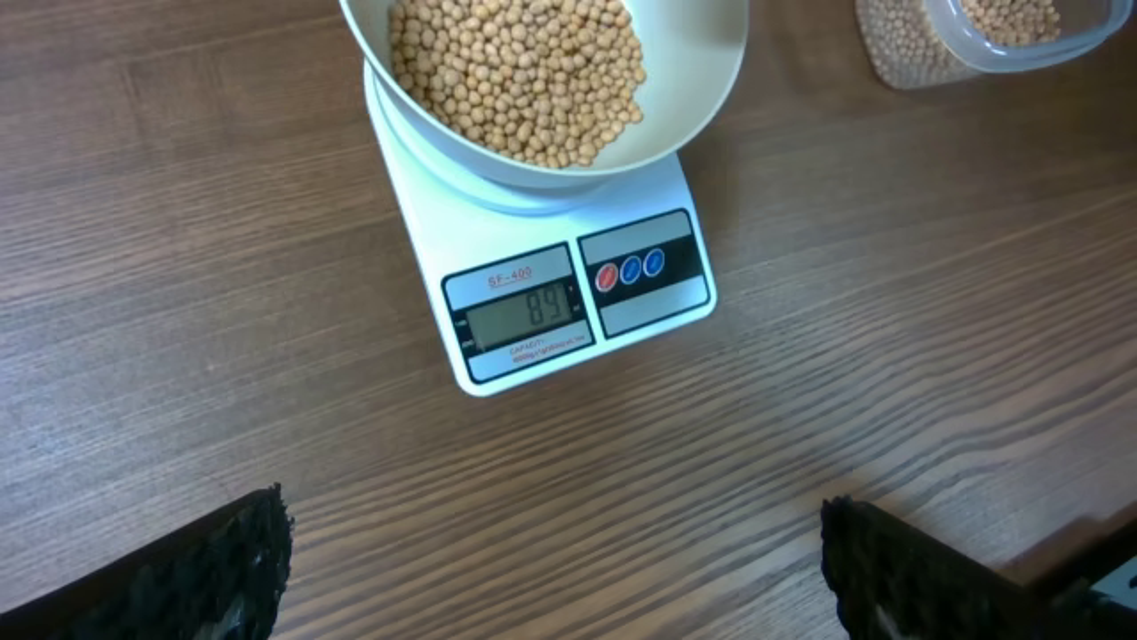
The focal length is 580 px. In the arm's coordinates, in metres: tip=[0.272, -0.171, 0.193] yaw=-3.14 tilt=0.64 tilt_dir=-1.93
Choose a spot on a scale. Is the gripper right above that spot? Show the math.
Scale: pixel (565, 272)
Going straight down, the gripper lands at: (463, 440)
Error right in the picture ≈ 0.047 m
Error up in the picture ≈ 0.085 m
Picture right, in the arm's axes = (cos(yaw), sin(yaw)) = (cos(-3.14), sin(-3.14)) = (-1.000, -0.002)
Picture up, in the arm's axes = (-sin(yaw), cos(yaw)) = (0.002, -1.000)
Move = error right × picture right + error up × picture up = 0.047 × (-1.000, -0.002) + 0.085 × (0.002, -1.000) = (-0.047, -0.085) m
New position = tip + move = (0.272, -0.171) + (-0.047, -0.085) = (0.225, -0.256) m
Distance to move = √((-0.047)² + (-0.085)²) = 0.097 m
Lined up (within 0.02 m)? 0.097 ≥ 0.02, so no
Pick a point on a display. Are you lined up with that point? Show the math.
Display: pixel (519, 317)
Going straight down, the gripper lands at: (463, 440)
Error right in the picture ≈ 0.024 m
Error up in the picture ≈ 0.062 m
Picture right, in the arm's axes = (cos(yaw), sin(yaw)) = (cos(-3.14), sin(-3.14)) = (-1.000, -0.002)
Picture up, in the arm's axes = (-sin(yaw), cos(yaw)) = (0.002, -1.000)
Move = error right × picture right + error up × picture up = 0.024 × (-1.000, -0.002) + 0.062 × (0.002, -1.000) = (-0.024, -0.062) m
New position = tip + move = (0.272, -0.171) + (-0.024, -0.062) = (0.248, -0.233) m
Distance to move = √((-0.024)² + (-0.062)²) = 0.066 m
Lined up (within 0.02 m)? 0.066 ≥ 0.02, so no
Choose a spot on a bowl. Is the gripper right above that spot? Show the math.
Bowl: pixel (693, 32)
Going straight down, the gripper lands at: (463, 440)
Error right in the picture ≈ 0.094 m
Error up in the picture ≈ 0.193 m
Picture right, in the arm's axes = (cos(yaw), sin(yaw)) = (cos(-3.14), sin(-3.14)) = (-1.000, -0.002)
Picture up, in the arm's axes = (-sin(yaw), cos(yaw)) = (0.002, -1.000)
Move = error right × picture right + error up × picture up = 0.094 × (-1.000, -0.002) + 0.193 × (0.002, -1.000) = (-0.094, -0.193) m
New position = tip + move = (0.272, -0.171) + (-0.094, -0.193) = (0.178, -0.364) m
Distance to move = √((-0.094)² + (-0.193)²) = 0.215 m
Lined up (within 0.02 m)? 0.215 ≥ 0.02, so no
